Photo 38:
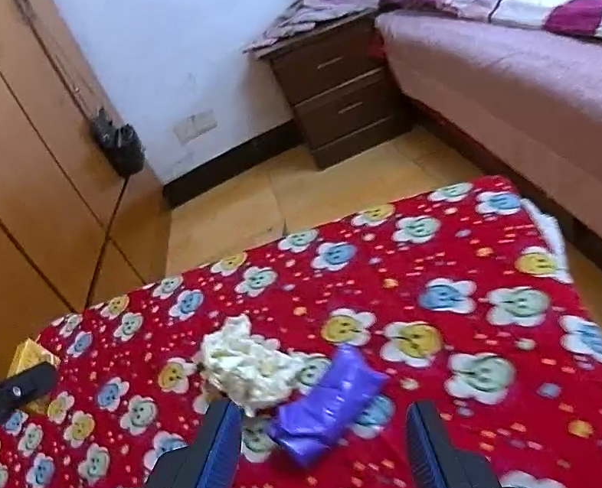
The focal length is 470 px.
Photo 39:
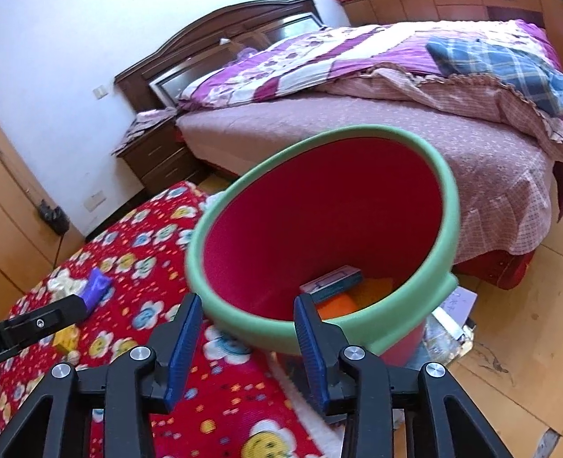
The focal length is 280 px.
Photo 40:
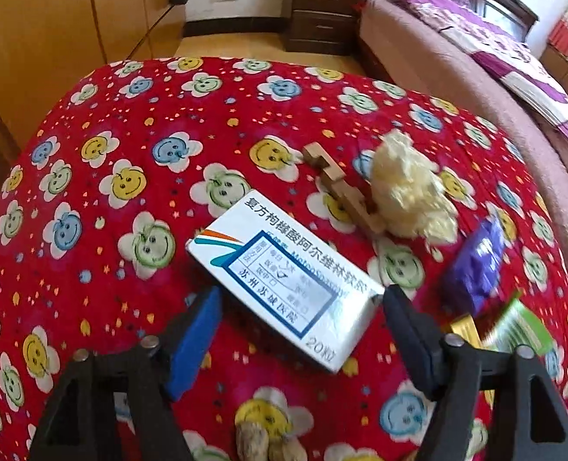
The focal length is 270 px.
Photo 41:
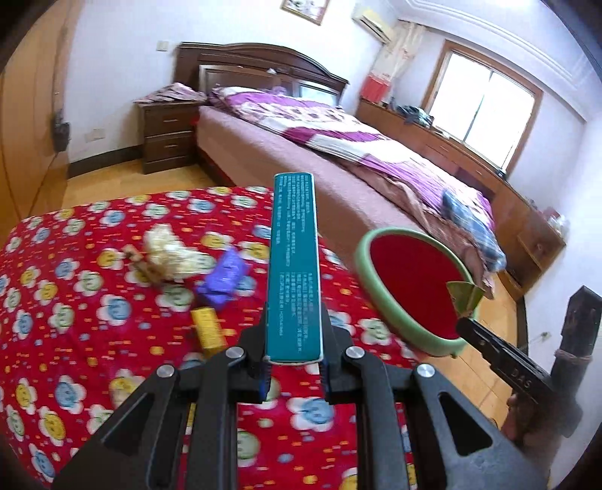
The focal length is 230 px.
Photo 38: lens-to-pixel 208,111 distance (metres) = 1.96
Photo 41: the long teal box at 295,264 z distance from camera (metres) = 0.09
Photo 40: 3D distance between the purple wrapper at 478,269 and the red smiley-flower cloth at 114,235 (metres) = 0.21
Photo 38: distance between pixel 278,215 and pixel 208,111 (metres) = 0.62
